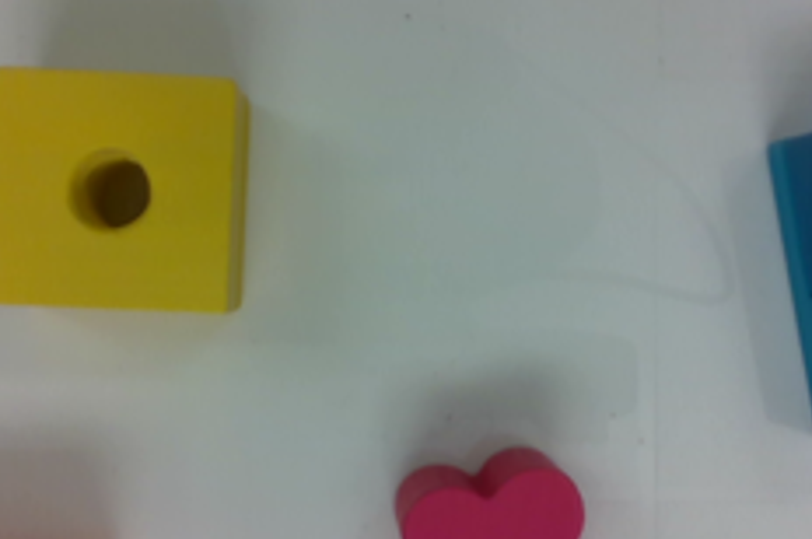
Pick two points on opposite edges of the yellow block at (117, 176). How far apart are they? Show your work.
True size ≈ 4.8 cm
Opposite edges: (112, 307), (121, 76)
Apparent size = √((121 - 112)² + (307 - 76)²) = 231 px
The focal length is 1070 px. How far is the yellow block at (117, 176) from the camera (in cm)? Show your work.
Distance from the camera = focal length × true size / apparent size = 1070 × 4.8 / 231 = 22.2 cm
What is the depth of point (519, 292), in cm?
25.4
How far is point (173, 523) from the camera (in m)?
0.254
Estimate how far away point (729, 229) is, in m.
0.255
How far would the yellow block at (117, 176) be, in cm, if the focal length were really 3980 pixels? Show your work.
Distance from the camera = focal length × true size / apparent size = 3980 × 4.8 / 231 = 82.7 cm
